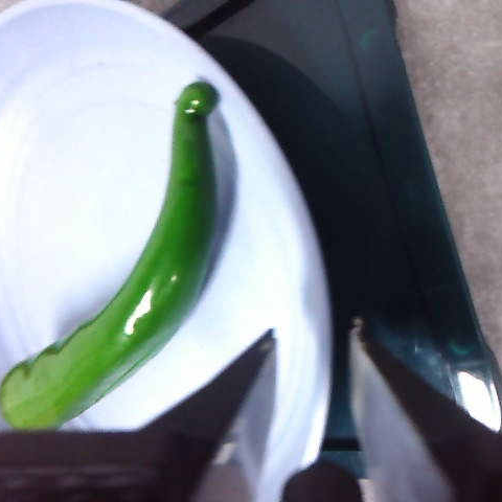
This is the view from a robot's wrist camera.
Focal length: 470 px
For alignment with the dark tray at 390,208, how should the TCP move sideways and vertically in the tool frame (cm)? right by 2 centimetres, up by 3 centimetres
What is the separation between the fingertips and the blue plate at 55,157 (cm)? around 13 centimetres
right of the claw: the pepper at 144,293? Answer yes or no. no
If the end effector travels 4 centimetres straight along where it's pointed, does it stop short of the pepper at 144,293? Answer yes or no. no
